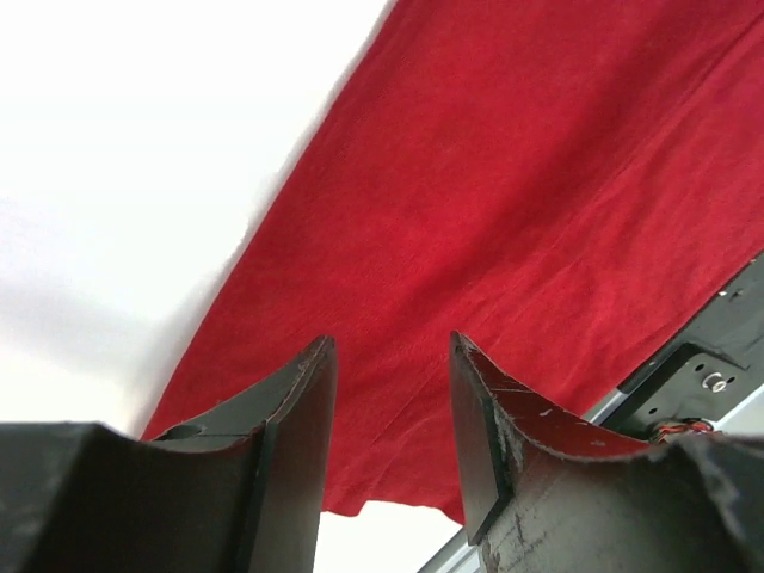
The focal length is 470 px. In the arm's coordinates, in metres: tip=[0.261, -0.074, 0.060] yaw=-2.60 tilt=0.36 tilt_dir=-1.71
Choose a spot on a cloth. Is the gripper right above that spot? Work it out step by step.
Cloth: at (529, 176)
Spot straight below the gripper: (364, 271)
Error right in the picture ≈ 0.067 m
Error up in the picture ≈ 0.033 m
Picture right, in the arm's axes = (cos(yaw), sin(yaw)) = (cos(-2.60), sin(-2.60)) = (-0.857, -0.516)
Picture up, in the arm's axes = (-sin(yaw), cos(yaw)) = (0.516, -0.857)
Move = error right × picture right + error up × picture up = 0.067 × (-0.857, -0.516) + 0.033 × (0.516, -0.857) = (-0.040, -0.063) m
Target = tip + move = (0.261, -0.074) + (-0.040, -0.063) = (0.221, -0.137) m
Distance to move = √((-0.040)² + (-0.063)²) = 0.075 m
Lined up (within 0.02 m)? 0.075 ≥ 0.02, so no
